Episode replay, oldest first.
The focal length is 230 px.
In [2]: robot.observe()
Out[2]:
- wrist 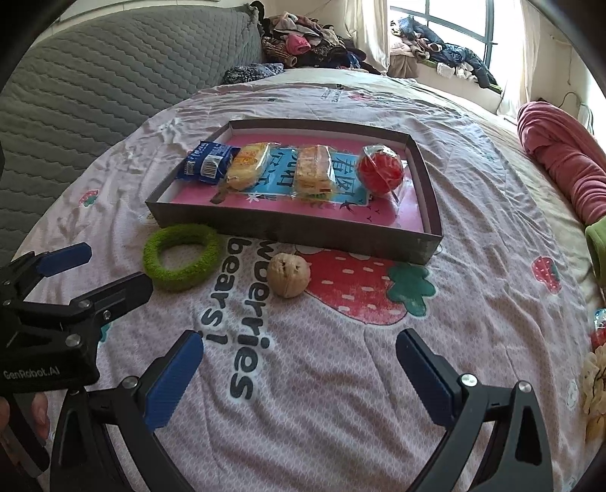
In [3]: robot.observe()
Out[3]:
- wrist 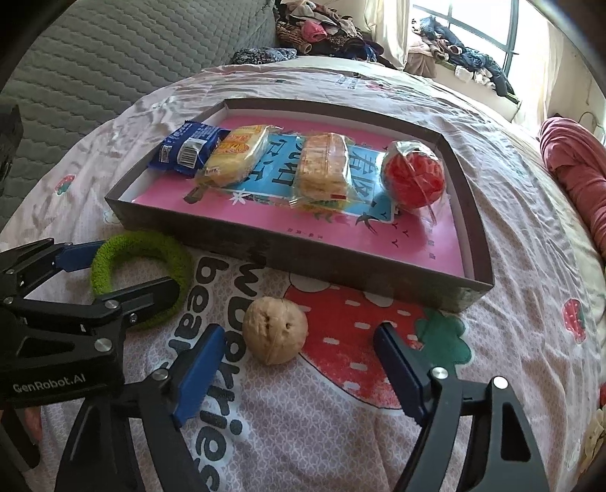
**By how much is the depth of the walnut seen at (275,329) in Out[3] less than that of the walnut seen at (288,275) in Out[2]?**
61 mm.

